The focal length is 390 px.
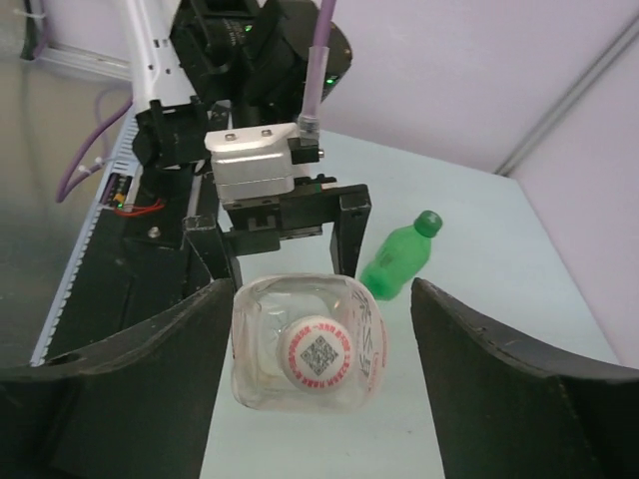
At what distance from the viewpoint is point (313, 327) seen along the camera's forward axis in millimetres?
157

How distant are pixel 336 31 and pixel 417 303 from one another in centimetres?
21.5

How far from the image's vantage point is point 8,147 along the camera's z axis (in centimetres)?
51.7

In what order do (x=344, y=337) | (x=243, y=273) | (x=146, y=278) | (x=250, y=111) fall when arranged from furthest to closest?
1. (x=243, y=273)
2. (x=146, y=278)
3. (x=250, y=111)
4. (x=344, y=337)

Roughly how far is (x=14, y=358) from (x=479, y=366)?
0.45m

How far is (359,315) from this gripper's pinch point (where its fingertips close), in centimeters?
6.1

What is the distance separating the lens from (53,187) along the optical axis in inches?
19.82

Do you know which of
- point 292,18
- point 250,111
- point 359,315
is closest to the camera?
point 359,315

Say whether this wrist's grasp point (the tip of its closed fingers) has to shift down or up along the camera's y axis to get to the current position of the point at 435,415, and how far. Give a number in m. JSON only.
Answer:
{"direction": "down", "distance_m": 0.036}

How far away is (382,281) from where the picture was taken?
1.770 ft

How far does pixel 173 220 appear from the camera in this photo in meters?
0.53

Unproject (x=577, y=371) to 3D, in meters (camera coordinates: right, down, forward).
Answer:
(0.041, 0.021, 0.063)

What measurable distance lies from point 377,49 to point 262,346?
70.6cm

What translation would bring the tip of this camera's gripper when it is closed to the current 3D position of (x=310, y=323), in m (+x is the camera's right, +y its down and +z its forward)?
(-0.004, 0.016, 0.007)

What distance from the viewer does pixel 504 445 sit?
2.89 inches

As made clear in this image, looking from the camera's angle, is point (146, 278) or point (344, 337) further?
point (146, 278)

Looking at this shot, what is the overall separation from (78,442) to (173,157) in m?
0.44

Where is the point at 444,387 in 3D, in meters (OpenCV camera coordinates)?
(0.034, 0.041, 0.110)

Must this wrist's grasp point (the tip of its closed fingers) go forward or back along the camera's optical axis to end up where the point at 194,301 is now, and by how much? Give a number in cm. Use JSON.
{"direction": "back", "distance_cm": 3.4}

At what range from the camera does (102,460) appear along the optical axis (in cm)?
6.8

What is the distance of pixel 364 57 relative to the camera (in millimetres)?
751

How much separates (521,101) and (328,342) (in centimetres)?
89.1

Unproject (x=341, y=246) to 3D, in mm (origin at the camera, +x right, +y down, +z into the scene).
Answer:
(13, 4, 288)

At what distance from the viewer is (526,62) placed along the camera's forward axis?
30.78 inches

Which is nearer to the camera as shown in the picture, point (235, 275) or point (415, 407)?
point (235, 275)

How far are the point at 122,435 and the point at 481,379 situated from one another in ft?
0.24

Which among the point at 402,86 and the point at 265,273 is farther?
the point at 402,86
